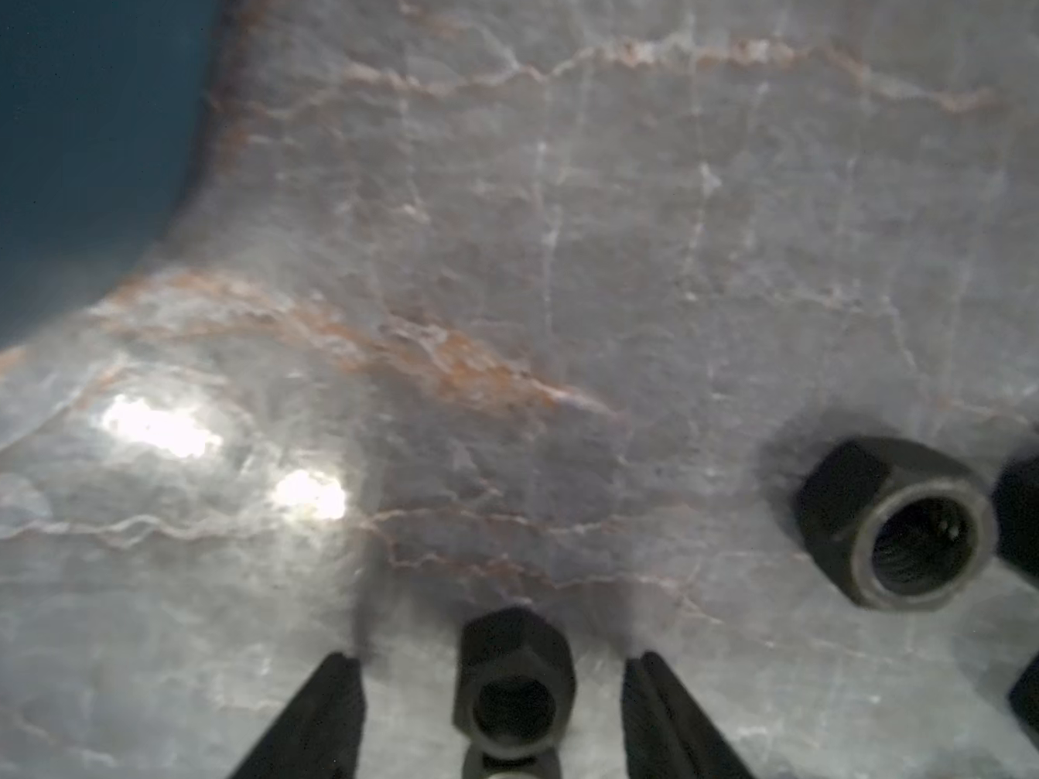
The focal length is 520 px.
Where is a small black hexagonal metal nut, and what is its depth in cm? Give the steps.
Pixel: (517, 672)
Opposite edges: (457, 677), (575, 690)
Apparent size = sqrt((575 - 457)^2 + (690 - 677)^2) = 119 px
Real size: about 2.0 cm
Distance = focal length * real size / apparent size = 520 * 2.0 / 119 = 8.7 cm
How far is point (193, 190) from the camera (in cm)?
7.7
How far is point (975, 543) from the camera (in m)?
0.08
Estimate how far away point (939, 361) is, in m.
0.09
